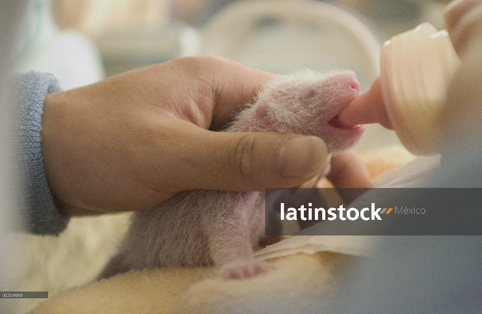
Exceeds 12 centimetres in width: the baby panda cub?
No

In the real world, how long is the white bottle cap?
4.4 centimetres

